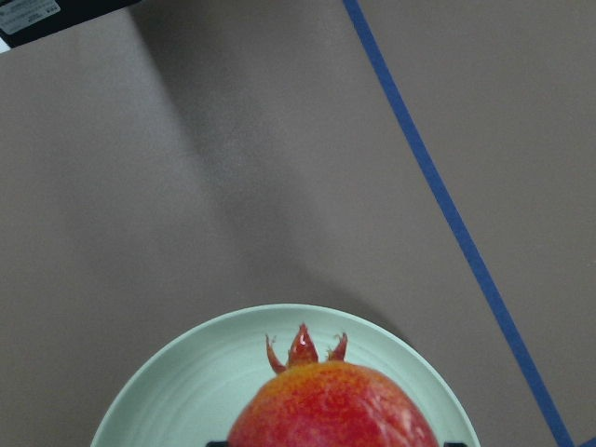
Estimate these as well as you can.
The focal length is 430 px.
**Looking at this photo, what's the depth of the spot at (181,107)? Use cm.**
roughly 29.5 cm

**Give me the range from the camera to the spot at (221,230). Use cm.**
roughly 28.3 cm

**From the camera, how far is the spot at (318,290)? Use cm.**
roughly 28.0 cm

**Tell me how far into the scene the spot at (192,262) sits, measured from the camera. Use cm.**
roughly 27.9 cm

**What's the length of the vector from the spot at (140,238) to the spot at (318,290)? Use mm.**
roughly 121 mm

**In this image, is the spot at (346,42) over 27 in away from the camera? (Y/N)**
N

